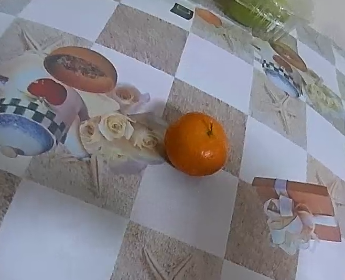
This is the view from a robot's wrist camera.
- the orange at pixel (x=195, y=143) distance to camera (mm): 190
- range to pixel (x=130, y=245) (mm): 174
- estimated depth of pixel (x=94, y=182) (mm): 184
